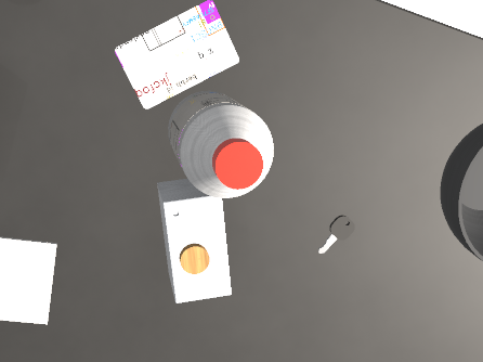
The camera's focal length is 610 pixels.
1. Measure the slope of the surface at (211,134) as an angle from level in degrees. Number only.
54
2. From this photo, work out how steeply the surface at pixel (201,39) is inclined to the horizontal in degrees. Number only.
0
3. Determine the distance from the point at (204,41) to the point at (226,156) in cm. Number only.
14.6
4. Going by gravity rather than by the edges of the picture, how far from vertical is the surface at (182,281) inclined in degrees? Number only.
90
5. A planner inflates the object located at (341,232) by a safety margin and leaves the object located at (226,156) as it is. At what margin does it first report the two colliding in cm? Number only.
10.7
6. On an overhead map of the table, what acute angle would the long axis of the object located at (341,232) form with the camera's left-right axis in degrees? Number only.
47
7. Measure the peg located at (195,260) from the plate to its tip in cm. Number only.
0.7
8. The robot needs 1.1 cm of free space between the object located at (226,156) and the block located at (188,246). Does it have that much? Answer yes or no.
No.
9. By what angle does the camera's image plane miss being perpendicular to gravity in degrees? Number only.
19
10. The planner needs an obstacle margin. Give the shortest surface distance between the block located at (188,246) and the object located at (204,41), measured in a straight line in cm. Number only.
6.2
